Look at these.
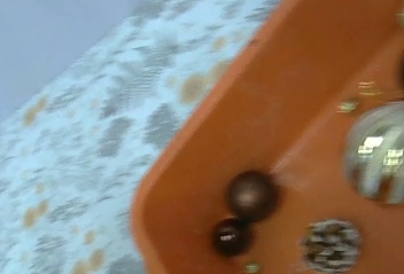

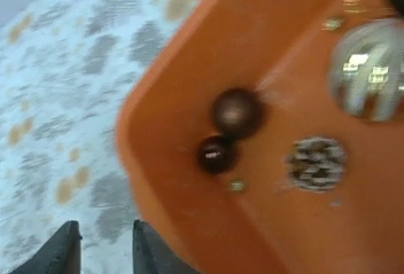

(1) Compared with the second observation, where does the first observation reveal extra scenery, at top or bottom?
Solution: top
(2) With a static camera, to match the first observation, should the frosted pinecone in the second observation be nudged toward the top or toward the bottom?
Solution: toward the bottom
